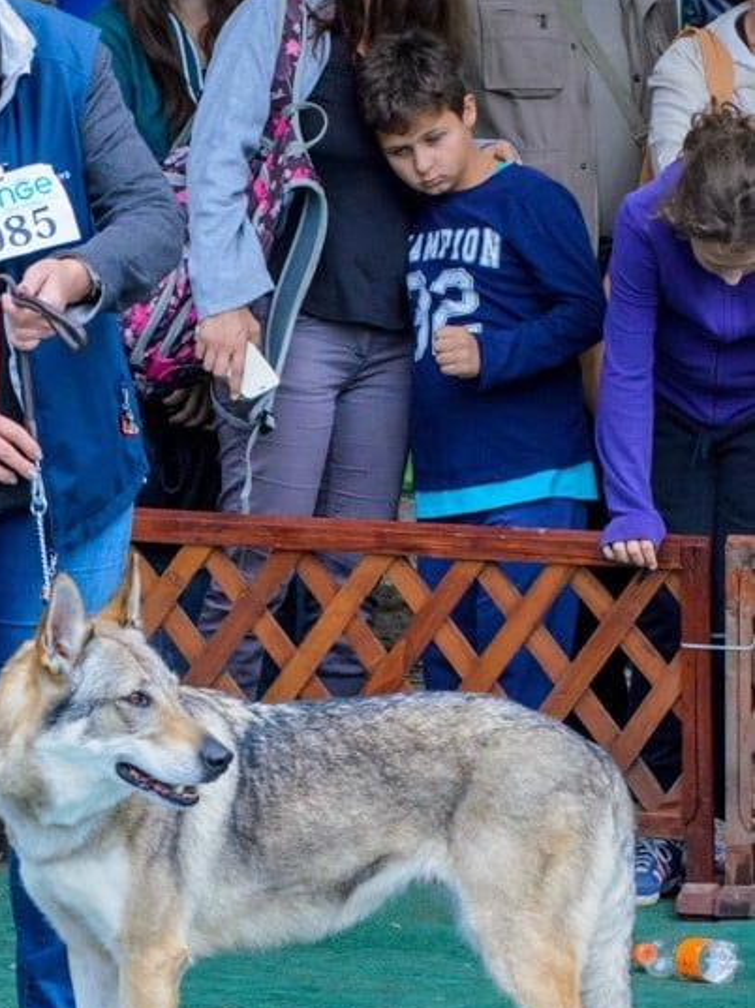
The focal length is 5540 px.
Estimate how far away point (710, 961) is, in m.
12.830
